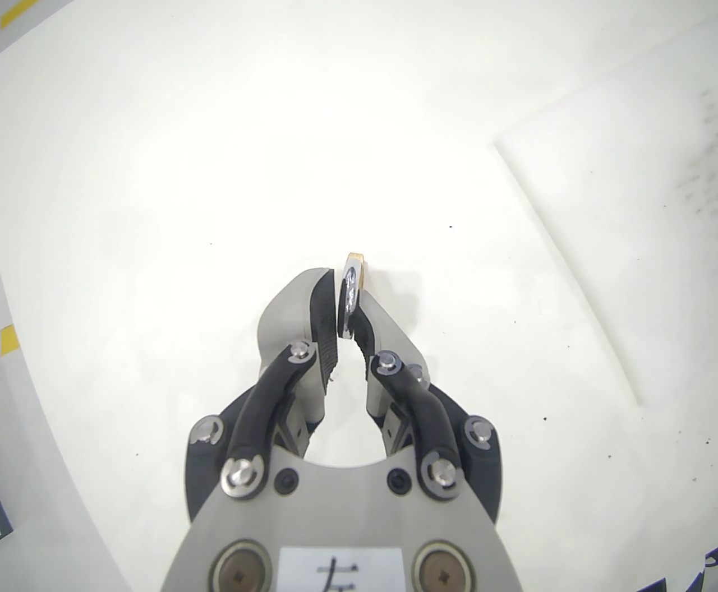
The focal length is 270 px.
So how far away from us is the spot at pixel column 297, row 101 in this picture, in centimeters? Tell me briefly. The spot at pixel column 297, row 101 sits about 16.9 centimeters away.
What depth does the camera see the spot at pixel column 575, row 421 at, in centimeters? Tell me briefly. Roughly 16.7 centimeters.
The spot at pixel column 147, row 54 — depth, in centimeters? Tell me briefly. It's roughly 17.5 centimeters from the lens.
